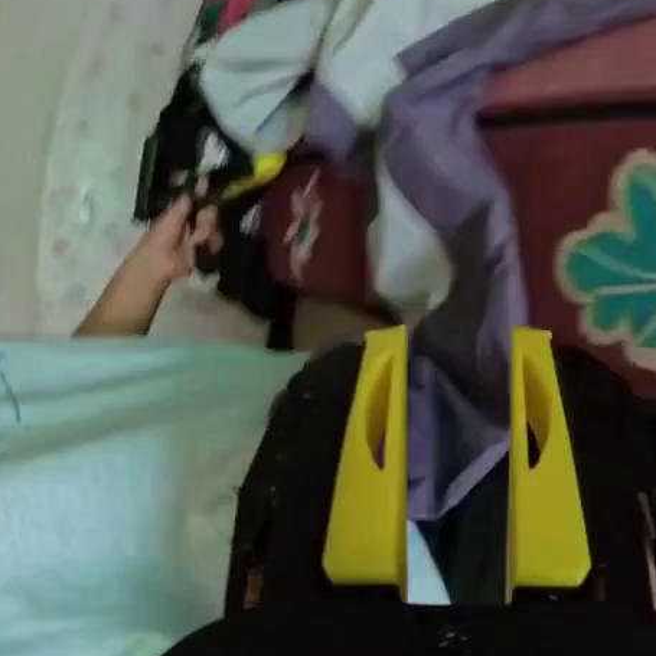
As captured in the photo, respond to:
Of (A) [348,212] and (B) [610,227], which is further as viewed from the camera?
(A) [348,212]

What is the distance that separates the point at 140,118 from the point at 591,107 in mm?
1852

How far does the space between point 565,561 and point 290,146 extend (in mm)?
691

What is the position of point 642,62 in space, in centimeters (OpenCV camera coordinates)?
(21.1, -20.2, 19.9)

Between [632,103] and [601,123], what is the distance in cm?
2.9

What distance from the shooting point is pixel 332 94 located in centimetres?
42.4

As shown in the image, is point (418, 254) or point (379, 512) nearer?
point (379, 512)

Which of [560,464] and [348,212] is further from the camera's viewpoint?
[348,212]

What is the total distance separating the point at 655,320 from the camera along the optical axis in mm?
215

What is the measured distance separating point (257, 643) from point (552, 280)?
31.2cm

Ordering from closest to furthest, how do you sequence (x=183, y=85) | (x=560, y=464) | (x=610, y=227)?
(x=560, y=464) → (x=610, y=227) → (x=183, y=85)

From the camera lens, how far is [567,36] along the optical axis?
24.5cm

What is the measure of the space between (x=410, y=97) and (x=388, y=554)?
37.4cm

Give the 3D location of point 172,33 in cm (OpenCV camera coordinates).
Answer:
(-77.2, -125.2, 152.3)

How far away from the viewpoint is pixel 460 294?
33.9 cm

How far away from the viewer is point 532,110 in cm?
28.9

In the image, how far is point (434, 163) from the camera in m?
0.323

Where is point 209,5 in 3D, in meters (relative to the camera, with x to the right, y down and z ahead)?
(-0.627, -1.393, 1.503)

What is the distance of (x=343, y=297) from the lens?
539 millimetres

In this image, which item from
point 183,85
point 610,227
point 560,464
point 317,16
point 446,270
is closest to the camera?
point 560,464

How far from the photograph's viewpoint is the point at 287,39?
52.7 centimetres

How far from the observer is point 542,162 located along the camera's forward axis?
285mm

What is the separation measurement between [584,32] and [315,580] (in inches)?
15.21
